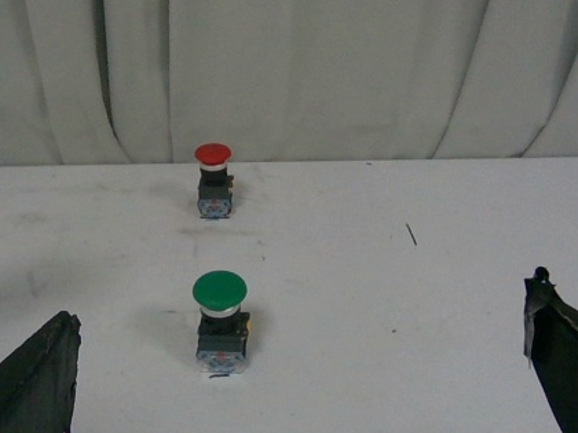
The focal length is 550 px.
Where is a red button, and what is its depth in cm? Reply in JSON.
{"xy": [211, 180], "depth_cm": 57.2}
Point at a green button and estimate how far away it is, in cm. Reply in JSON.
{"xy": [219, 323], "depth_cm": 38.5}
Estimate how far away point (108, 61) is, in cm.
60.6
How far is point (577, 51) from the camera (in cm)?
61.0
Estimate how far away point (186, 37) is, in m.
0.588
